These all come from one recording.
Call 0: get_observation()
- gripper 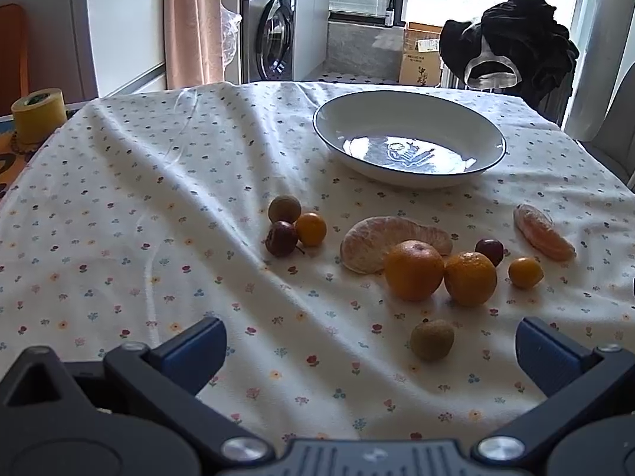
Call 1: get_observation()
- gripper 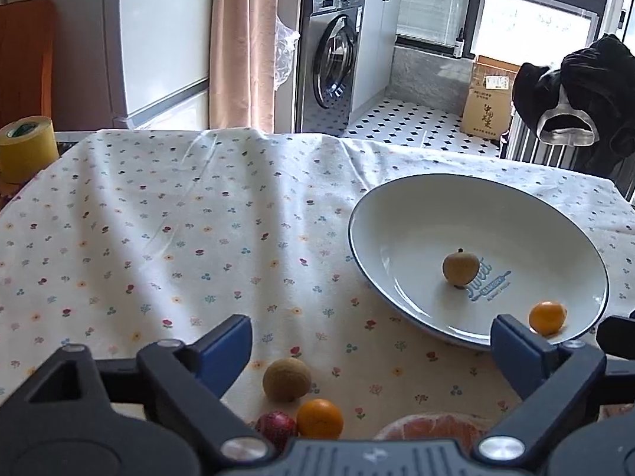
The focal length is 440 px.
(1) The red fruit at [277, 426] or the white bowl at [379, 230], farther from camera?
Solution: the white bowl
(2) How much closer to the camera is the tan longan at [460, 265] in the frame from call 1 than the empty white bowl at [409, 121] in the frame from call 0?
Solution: 20.5 centimetres
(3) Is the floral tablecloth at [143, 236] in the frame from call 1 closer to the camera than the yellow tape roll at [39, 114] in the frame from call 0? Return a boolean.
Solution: true
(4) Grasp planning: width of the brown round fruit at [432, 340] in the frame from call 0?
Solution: approx. 2.9 centimetres
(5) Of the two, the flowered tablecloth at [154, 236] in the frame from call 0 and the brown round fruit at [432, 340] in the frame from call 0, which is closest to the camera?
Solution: the brown round fruit
